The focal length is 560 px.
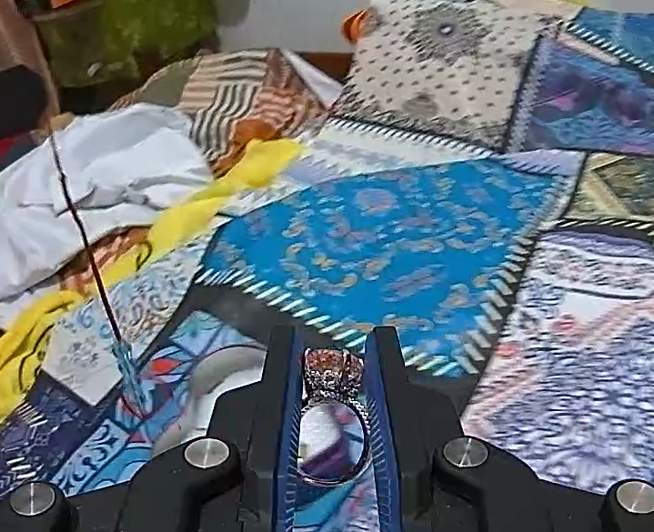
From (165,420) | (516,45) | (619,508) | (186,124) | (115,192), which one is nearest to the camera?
(619,508)

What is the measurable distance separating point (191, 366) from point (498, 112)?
1.475 ft

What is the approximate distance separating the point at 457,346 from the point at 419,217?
0.127 m

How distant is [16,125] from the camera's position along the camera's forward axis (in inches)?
4.58

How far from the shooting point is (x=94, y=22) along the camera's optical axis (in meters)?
1.418

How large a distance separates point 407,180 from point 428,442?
402 mm

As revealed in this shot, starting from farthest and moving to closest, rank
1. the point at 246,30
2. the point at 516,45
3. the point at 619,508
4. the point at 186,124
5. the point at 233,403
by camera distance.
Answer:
the point at 246,30, the point at 186,124, the point at 516,45, the point at 233,403, the point at 619,508

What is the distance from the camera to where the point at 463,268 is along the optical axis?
0.372m

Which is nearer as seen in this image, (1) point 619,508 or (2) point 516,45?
(1) point 619,508

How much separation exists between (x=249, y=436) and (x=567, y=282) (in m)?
0.311

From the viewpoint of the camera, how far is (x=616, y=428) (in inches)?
8.95

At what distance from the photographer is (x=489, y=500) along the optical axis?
2.82 inches

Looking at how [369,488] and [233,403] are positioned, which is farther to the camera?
[369,488]

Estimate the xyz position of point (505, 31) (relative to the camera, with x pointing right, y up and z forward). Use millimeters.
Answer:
(225, 288, 633)

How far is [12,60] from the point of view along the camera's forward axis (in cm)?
153.0

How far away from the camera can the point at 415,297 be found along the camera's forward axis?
1.212 ft

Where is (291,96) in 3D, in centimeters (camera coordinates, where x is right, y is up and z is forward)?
(-6.9, 32.8, 105.8)

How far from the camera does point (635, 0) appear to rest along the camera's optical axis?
1.186 metres

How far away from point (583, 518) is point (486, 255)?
323 mm

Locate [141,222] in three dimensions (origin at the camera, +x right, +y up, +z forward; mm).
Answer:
(-257, 57, 751)

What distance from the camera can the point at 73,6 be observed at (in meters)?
1.383

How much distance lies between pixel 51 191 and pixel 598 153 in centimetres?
75.1
